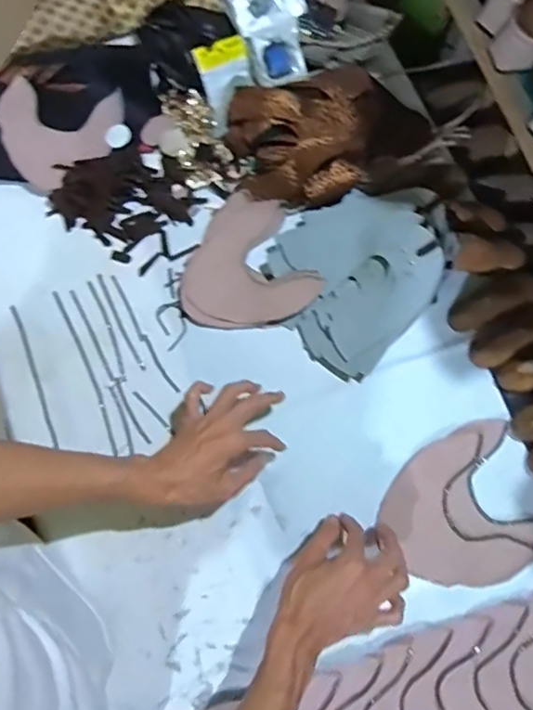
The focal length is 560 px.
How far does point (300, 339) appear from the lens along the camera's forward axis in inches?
28.32

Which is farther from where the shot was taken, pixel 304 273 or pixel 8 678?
pixel 304 273

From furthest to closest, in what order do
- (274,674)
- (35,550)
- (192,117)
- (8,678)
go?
(192,117), (35,550), (274,674), (8,678)

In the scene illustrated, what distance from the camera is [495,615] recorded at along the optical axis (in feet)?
2.147

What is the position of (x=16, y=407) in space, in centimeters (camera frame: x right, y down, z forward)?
(-30.7, 6.3, 69.4)

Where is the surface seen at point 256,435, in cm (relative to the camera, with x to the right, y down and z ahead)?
(-1.0, 8.4, 60.0)

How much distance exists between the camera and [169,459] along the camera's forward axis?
559 millimetres

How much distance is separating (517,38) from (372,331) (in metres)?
0.414

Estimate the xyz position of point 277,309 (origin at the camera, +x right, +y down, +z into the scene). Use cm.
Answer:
(1.4, -6.1, 72.6)

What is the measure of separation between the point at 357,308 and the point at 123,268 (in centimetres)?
31.8

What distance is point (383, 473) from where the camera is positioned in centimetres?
68.6

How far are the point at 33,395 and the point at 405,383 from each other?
465 mm

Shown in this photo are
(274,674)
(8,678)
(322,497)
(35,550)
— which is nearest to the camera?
(8,678)

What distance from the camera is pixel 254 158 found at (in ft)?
2.397

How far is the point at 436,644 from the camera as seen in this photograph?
2.121ft

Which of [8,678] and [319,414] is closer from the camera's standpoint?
[8,678]

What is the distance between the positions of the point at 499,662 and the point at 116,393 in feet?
1.748

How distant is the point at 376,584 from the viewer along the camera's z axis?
0.581 metres

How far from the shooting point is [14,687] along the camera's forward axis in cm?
37.4

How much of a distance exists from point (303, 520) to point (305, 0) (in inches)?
28.72

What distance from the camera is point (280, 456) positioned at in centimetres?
68.8

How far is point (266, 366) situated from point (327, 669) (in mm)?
343

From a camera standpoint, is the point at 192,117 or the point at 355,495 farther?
the point at 192,117
